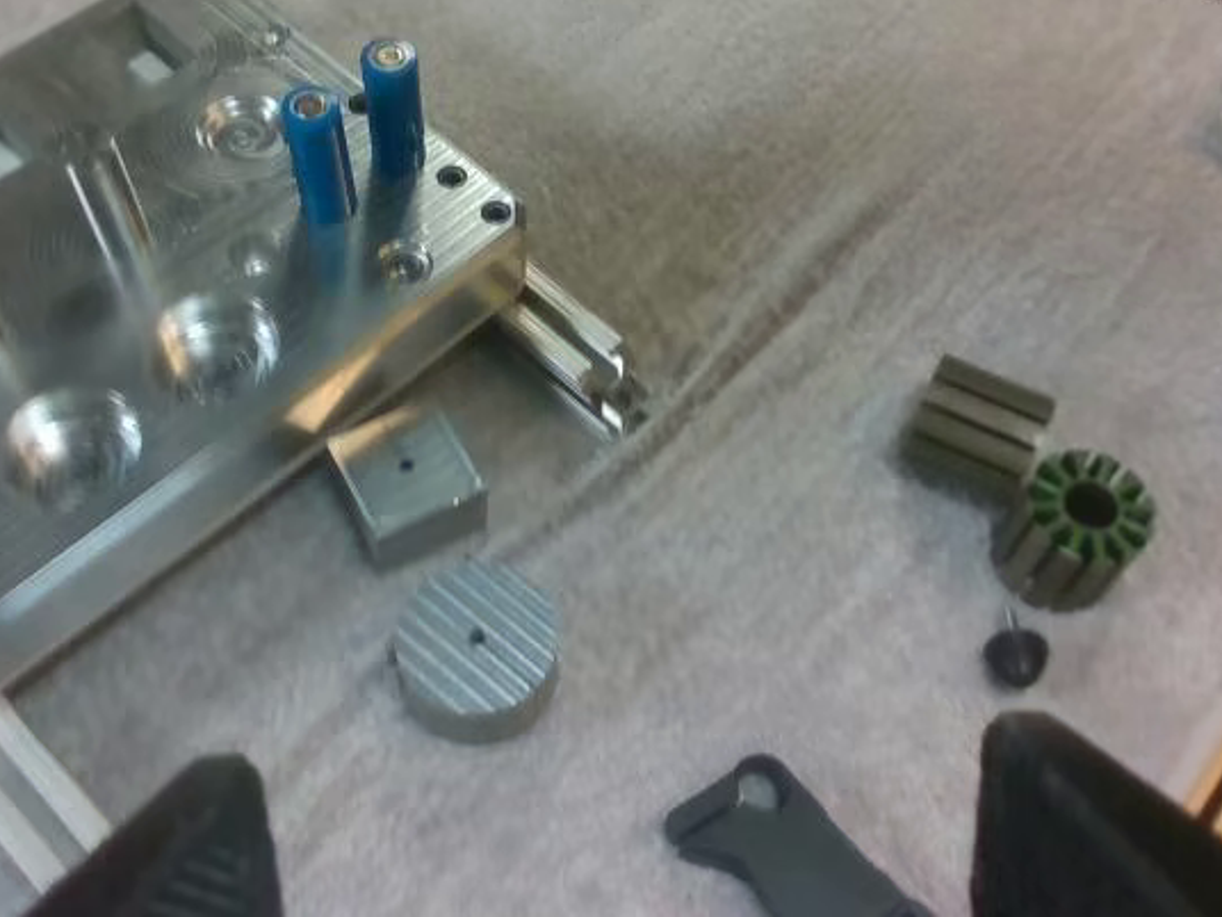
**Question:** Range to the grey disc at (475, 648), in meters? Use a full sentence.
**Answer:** From where the picture was taken, the grey disc at (475, 648) is about 0.418 meters away.

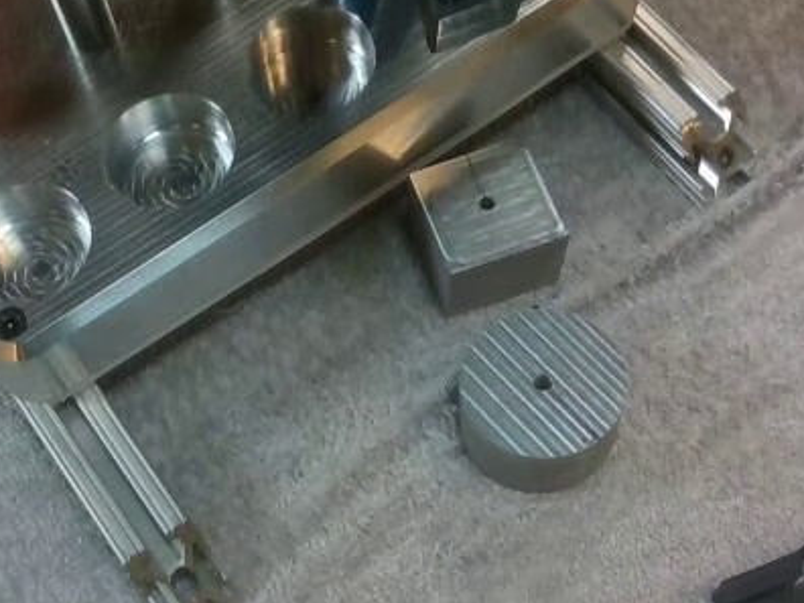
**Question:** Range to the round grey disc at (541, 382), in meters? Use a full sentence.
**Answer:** From where the picture was taken, the round grey disc at (541, 382) is about 0.370 meters away.

